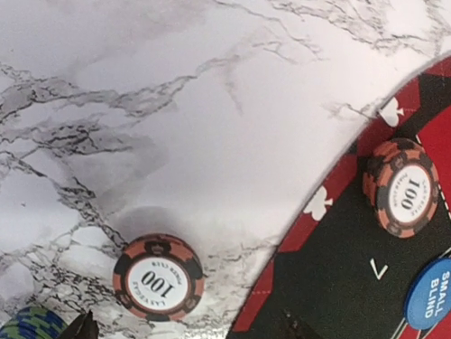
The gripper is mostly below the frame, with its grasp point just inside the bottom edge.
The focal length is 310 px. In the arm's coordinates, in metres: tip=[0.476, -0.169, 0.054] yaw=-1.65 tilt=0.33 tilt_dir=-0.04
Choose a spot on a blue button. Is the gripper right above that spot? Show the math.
Blue button: pixel (434, 291)
Spot straight below the gripper: (188, 288)
Error right in the image ≈ 0.146 m
Error up in the image ≈ -0.025 m
Image right, in the arm's axes = (cos(yaw), sin(yaw)) = (cos(-1.65), sin(-1.65)) = (-0.079, -0.997)
Image up, in the arm's axes = (-sin(yaw), cos(yaw)) = (0.997, -0.079)
Move = error right × image right + error up × image up = 0.146 × (-0.079, -0.997) + (-0.025) × (0.997, -0.079) = (-0.036, -0.144) m
New position = tip + move = (0.476, -0.169) + (-0.036, -0.144) = (0.440, -0.313) m
Length of the move = √((-0.036)² + (-0.144)²) = 0.148 m
Lined up (within 0.02 m)? 0.148 ≥ 0.02, so no
